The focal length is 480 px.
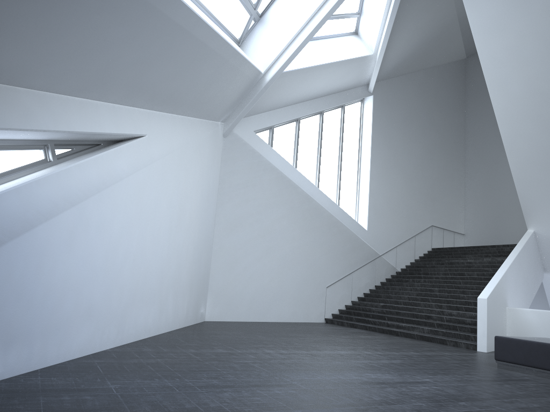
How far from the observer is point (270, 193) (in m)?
15.9

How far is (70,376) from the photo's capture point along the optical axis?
17.0 ft

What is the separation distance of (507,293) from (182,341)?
9.05 m

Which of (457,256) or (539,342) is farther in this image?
(457,256)

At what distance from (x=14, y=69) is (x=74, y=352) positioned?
3.57 meters

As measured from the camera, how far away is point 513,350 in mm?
8374

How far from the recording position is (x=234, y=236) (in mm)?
14777

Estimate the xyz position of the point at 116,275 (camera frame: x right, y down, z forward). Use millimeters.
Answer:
(-2462, 1083, 7414)

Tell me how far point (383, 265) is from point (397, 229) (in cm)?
191

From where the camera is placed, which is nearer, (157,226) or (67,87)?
(67,87)

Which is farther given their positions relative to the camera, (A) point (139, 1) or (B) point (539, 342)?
(B) point (539, 342)

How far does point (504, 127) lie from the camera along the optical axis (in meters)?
13.8

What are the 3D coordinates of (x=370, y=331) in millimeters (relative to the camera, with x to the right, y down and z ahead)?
(2990, 3933, 14938)

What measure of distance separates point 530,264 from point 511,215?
8201 millimetres

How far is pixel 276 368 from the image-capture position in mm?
6700

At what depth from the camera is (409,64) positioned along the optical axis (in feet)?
69.6

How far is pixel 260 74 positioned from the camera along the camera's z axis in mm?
13141

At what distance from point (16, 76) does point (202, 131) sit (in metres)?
7.20

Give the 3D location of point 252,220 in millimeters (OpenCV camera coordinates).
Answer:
(-733, 474, 15295)

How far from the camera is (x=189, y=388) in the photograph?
5.05m

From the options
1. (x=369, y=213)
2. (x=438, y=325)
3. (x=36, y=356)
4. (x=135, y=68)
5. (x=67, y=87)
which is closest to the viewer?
(x=36, y=356)

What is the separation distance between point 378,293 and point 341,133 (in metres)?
6.60

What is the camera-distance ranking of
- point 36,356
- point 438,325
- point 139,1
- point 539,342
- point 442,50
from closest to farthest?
point 36,356 < point 139,1 < point 539,342 < point 438,325 < point 442,50
